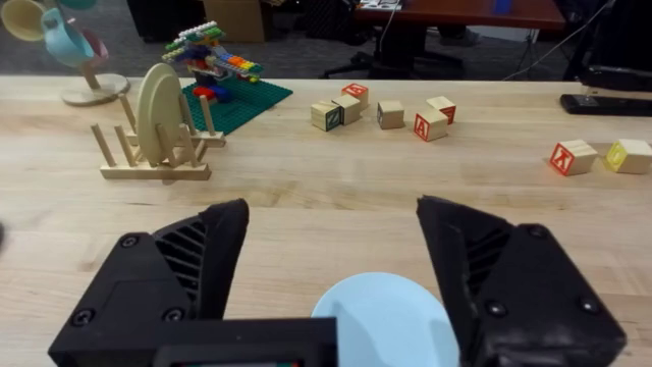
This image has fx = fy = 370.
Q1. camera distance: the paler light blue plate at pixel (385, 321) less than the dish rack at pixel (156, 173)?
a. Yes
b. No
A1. a

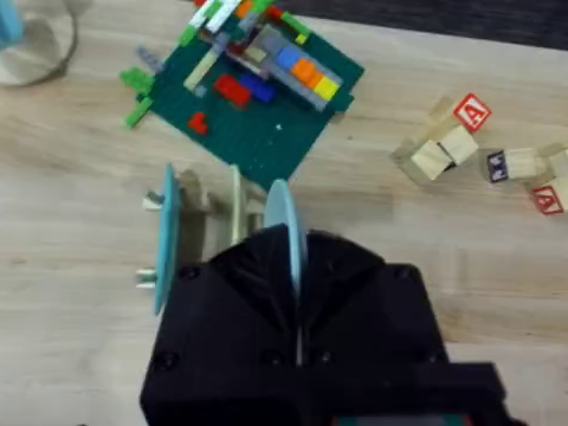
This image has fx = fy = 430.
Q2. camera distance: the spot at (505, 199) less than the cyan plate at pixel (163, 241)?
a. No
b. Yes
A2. a

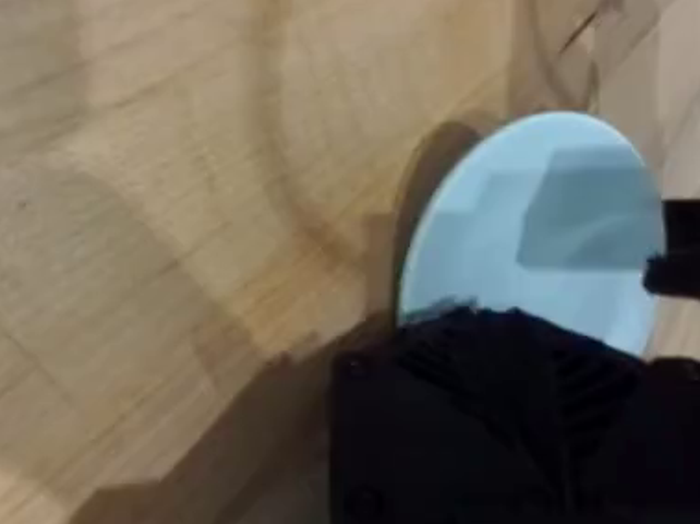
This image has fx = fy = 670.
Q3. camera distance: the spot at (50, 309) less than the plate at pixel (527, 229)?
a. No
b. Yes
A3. b

